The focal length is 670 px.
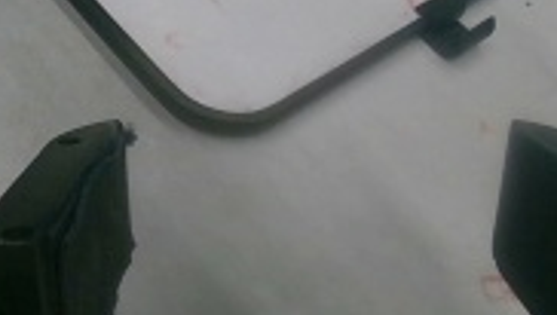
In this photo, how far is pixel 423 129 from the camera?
17.3 centimetres

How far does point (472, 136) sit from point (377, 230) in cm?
4.4

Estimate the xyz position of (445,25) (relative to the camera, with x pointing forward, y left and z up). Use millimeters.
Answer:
(191, -48, 38)

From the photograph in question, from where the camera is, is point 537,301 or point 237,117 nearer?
point 537,301

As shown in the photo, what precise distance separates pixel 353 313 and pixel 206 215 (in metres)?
0.04

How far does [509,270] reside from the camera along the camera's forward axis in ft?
0.34

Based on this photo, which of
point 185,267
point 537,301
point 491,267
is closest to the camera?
point 537,301

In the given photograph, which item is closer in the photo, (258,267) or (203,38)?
(258,267)

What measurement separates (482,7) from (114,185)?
0.15 m

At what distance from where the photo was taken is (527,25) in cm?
20.8

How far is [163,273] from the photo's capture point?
0.13 meters

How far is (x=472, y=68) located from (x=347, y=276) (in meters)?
0.08

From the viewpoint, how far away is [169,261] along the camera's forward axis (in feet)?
0.44

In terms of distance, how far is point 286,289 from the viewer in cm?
13.9

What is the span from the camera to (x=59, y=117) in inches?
5.73

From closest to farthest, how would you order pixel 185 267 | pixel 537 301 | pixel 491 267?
pixel 537 301 → pixel 185 267 → pixel 491 267

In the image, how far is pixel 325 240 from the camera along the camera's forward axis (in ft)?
0.48

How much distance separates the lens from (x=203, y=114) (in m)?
0.15

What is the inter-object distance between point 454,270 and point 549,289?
0.198 ft

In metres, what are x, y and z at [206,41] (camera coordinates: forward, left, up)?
(0.164, 0.018, 0.029)

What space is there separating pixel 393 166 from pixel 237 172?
0.04m

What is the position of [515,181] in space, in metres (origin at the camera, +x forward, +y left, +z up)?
(0.100, -0.035, -0.004)

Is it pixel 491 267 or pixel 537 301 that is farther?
pixel 491 267
